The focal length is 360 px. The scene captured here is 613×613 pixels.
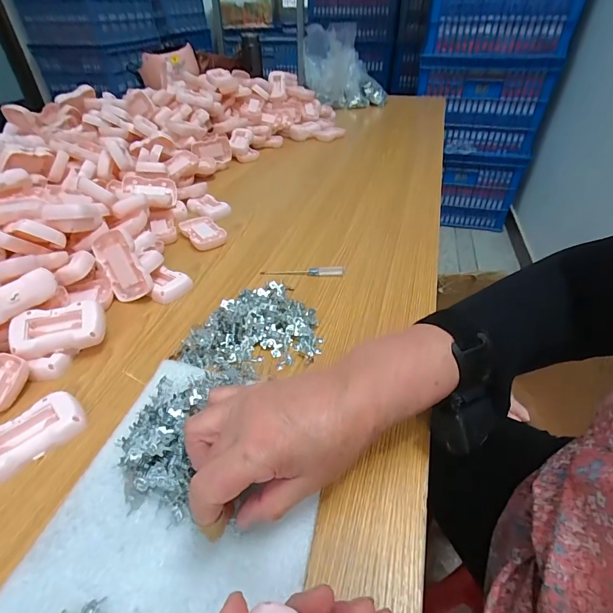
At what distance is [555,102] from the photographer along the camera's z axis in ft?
5.37

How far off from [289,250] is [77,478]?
0.40 metres

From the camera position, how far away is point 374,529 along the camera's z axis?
26.6cm

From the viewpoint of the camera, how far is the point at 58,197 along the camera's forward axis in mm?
543

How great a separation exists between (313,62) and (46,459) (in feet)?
4.79

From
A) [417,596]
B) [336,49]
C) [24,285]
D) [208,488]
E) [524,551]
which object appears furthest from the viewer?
[336,49]

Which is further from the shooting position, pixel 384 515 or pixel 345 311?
pixel 345 311

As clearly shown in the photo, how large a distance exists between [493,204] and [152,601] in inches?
91.15

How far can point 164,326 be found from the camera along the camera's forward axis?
443 millimetres

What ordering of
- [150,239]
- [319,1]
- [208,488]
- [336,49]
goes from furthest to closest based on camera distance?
[319,1] → [336,49] → [150,239] → [208,488]

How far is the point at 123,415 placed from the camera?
1.104ft

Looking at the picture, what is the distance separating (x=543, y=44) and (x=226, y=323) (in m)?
1.85

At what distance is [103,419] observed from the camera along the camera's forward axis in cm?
33.6

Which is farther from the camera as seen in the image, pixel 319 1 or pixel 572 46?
pixel 319 1

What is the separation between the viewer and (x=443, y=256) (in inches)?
75.96

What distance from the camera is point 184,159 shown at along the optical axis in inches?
31.26

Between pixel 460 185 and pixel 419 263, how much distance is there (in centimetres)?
171.7

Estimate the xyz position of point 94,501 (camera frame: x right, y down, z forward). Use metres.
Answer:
(-0.161, 0.147, 0.274)

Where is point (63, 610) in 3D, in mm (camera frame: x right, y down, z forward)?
(-151, 189, 225)

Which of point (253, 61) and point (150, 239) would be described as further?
point (253, 61)

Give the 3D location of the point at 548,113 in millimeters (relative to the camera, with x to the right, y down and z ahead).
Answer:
(1073, -859, 1610)

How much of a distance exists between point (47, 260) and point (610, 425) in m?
0.57

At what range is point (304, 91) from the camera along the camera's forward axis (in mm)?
1102
